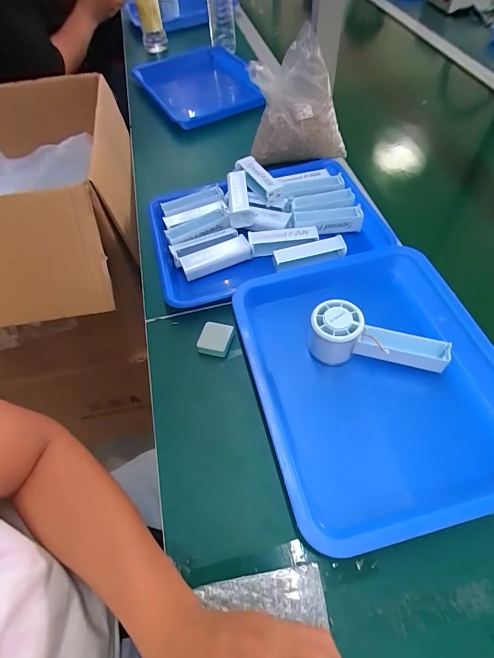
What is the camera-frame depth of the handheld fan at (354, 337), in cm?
39.8
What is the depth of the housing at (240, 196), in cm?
53.6
